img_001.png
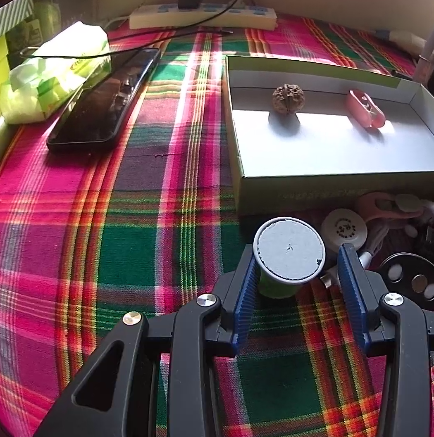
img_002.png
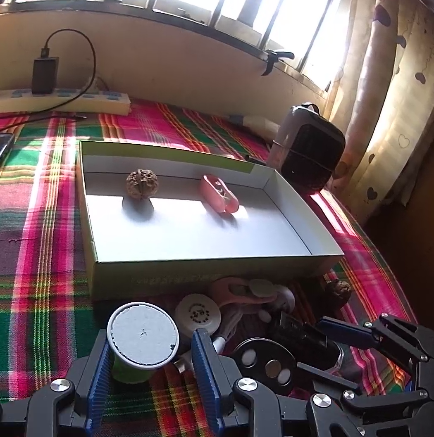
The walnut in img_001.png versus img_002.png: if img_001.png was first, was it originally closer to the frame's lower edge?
no
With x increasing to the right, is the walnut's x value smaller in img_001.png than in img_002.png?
no
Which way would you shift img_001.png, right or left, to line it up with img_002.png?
left
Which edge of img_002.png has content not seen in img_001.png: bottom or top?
top
